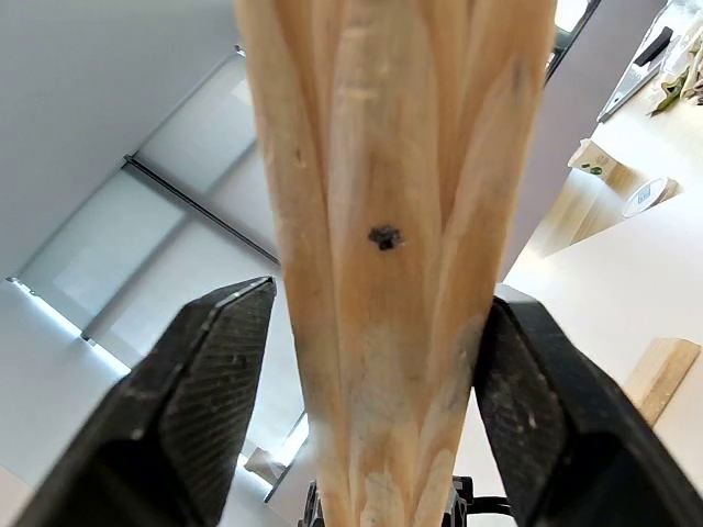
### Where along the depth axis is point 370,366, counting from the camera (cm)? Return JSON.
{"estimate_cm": 7.2}

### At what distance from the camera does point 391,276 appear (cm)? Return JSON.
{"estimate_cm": 6.3}

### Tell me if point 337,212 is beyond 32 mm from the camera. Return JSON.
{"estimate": true}

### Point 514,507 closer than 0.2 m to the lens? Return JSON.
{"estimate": true}

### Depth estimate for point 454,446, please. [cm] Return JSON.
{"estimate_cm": 8.8}

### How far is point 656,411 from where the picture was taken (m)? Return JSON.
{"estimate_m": 0.286}

